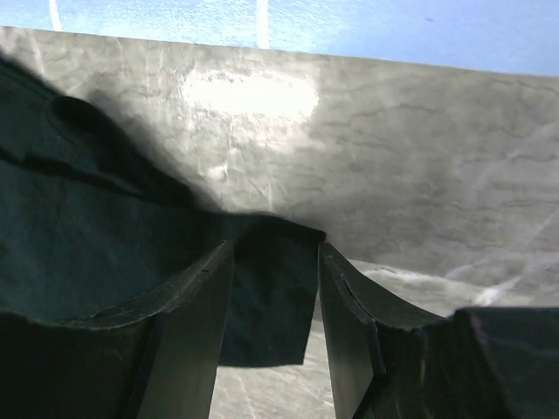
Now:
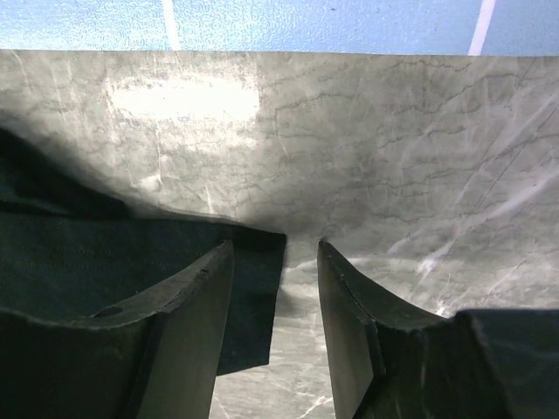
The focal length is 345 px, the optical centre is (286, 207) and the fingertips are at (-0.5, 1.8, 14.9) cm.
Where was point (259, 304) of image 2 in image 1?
[299, 303]
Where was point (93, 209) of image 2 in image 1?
[162, 190]
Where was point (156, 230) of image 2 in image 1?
[215, 219]
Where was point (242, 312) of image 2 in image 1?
[282, 308]
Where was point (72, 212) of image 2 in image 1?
[142, 191]
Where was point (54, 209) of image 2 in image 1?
[127, 187]
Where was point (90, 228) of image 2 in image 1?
[154, 210]
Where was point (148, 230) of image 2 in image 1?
[207, 216]
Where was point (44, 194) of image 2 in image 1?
[122, 170]
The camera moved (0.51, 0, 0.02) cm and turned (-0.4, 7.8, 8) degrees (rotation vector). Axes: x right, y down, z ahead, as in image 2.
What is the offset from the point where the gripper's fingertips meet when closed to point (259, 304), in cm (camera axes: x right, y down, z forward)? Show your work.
Same point in image 1: (299, 303)
Lens distortion: small
Corrected for the turn = (299, 303) rotated by (0.4, -7.8, -8) degrees = (265, 301)
Parallax in x = 265 − 259 = 6 px, too small to triangulate
Estimated depth ≈ 16.6 cm
Right of the camera = (x − centre x) × depth ÷ focal length = (259 − 286) × 16.6 ÷ 345 = -1.3 cm
Down from the camera = (y − centre y) × depth ÷ focal length = (304 − 207) × 16.6 ÷ 345 = 4.7 cm
From the fingertips = (right, down, depth) − fingertips = (-1.3, 4.7, 16.6) − (-0.5, 1.8, 14.9) = (-0.8, 2.9, 1.7) cm
Between the fingers? no
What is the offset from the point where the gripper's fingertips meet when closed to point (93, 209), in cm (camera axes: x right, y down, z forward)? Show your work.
Same point in image 1: (162, 190)
Lens distortion: small, but there's too little parallax to triangulate reliably
Estimated depth ≈ 15.0 cm
Right of the camera = (x − centre x) × depth ÷ focal length = (93 − 286) × 15.0 ÷ 345 = -8.4 cm
Down from the camera = (y − centre y) × depth ÷ focal length = (209 − 207) × 15.0 ÷ 345 = 0.1 cm
From the fingertips = (right, down, depth) − fingertips = (-8.4, 0.1, 15.0) − (-0.5, 1.8, 14.9) = (-7.9, -1.7, 0.1) cm
Between the fingers? no
